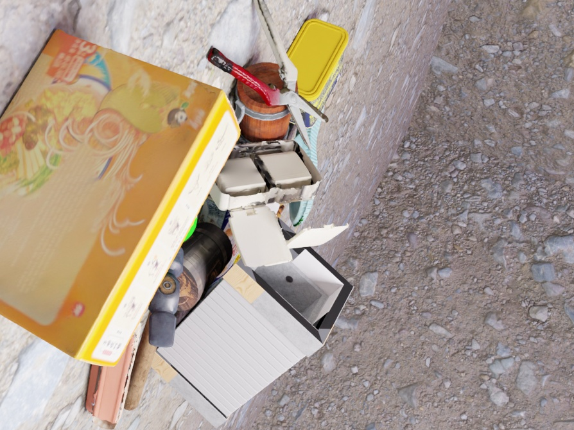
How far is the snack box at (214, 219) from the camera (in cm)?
93.0
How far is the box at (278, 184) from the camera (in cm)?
75.2
